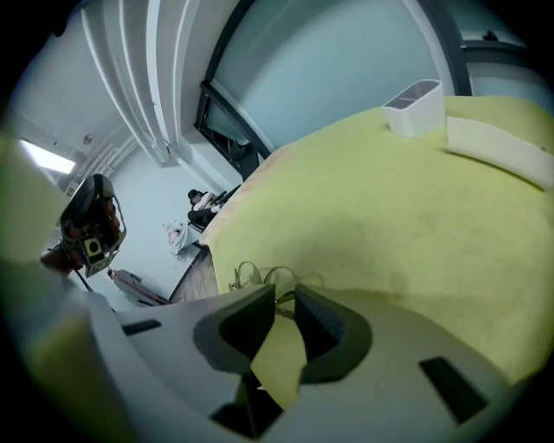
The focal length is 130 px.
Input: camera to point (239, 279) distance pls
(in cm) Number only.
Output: 21.4
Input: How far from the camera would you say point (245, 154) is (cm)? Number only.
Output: 119.1
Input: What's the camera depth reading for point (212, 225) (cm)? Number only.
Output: 60.8
